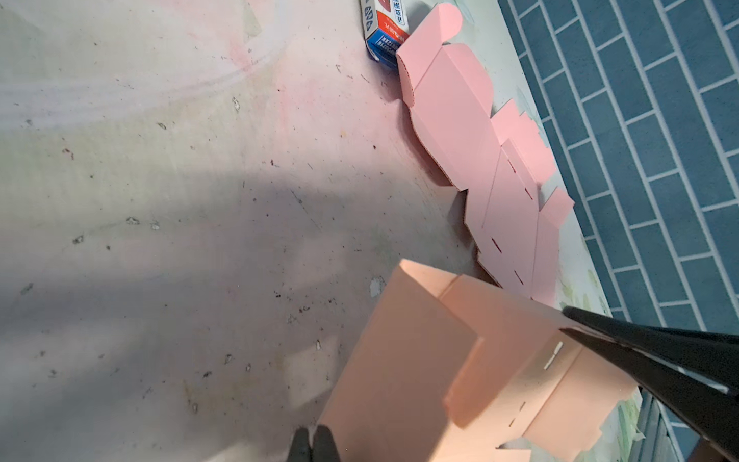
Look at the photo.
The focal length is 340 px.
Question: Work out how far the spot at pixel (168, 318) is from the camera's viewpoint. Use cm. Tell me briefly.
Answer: From the viewpoint of this photo, the spot at pixel (168, 318) is 13.2 centimetres away.

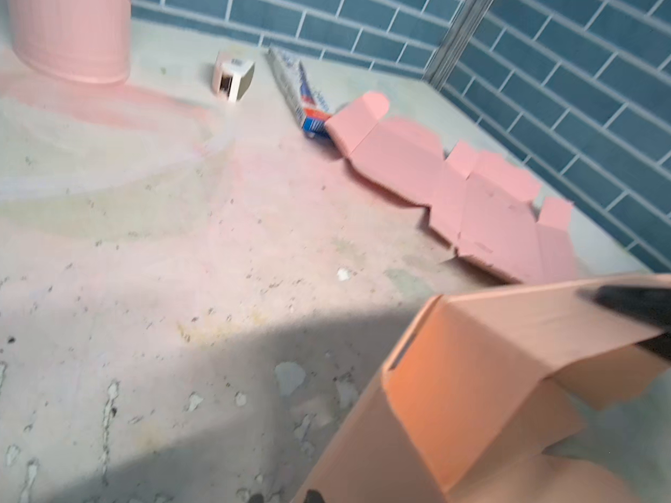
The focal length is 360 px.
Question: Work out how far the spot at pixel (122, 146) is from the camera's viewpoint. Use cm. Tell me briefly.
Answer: From the viewpoint of this photo, the spot at pixel (122, 146) is 27.0 centimetres away.

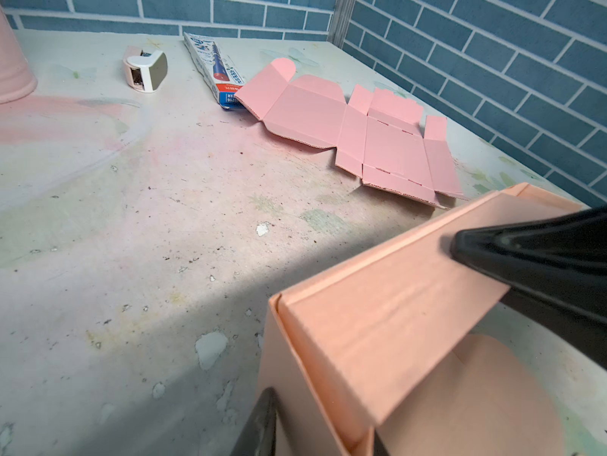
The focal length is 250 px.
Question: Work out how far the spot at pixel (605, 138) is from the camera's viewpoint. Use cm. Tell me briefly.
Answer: From the viewpoint of this photo, the spot at pixel (605, 138) is 47.1 centimetres away.

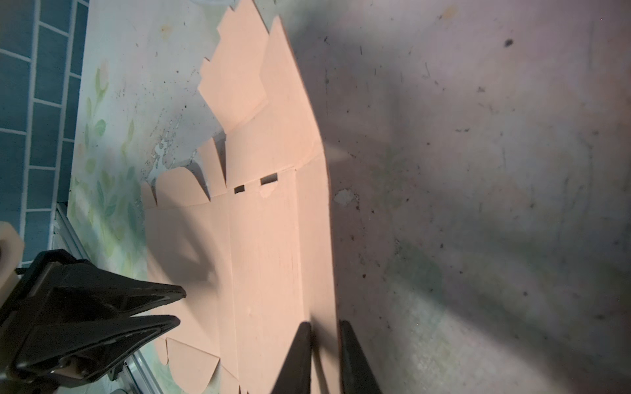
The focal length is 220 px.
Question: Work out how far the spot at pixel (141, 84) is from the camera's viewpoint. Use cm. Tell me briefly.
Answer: From the viewpoint of this photo, the spot at pixel (141, 84) is 28.9 centimetres away.

